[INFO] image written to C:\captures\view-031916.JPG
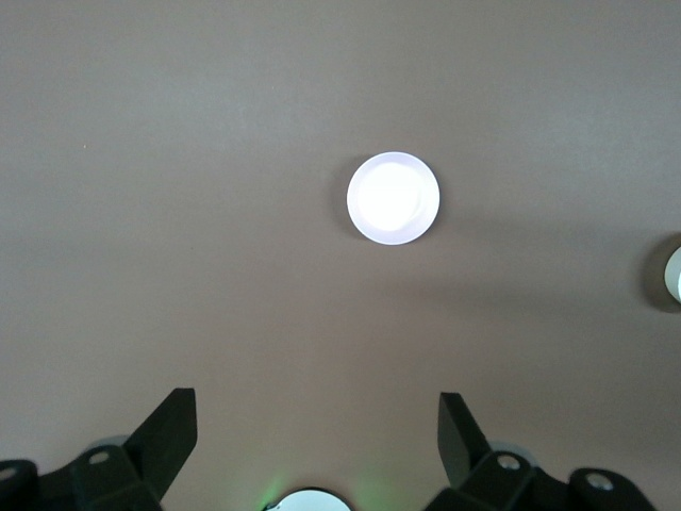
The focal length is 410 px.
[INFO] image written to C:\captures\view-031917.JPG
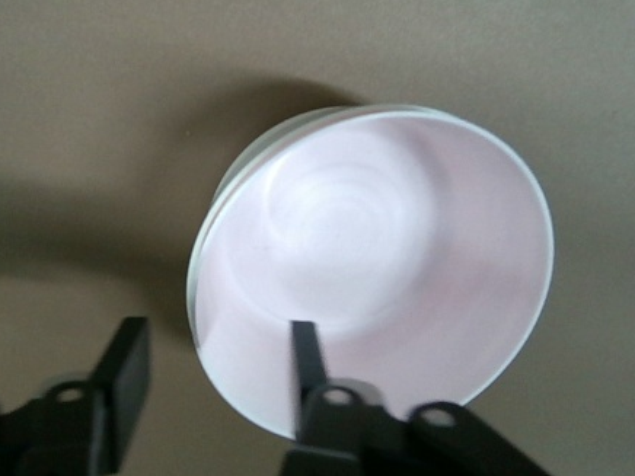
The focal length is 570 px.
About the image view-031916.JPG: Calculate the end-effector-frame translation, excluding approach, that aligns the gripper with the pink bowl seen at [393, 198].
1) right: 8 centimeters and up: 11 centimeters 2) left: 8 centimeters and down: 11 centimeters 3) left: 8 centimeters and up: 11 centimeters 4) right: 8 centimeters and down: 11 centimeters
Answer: 1) right: 8 centimeters and up: 11 centimeters
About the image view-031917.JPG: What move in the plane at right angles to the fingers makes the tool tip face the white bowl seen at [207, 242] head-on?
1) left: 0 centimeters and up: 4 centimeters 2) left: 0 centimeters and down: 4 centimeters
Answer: 1) left: 0 centimeters and up: 4 centimeters
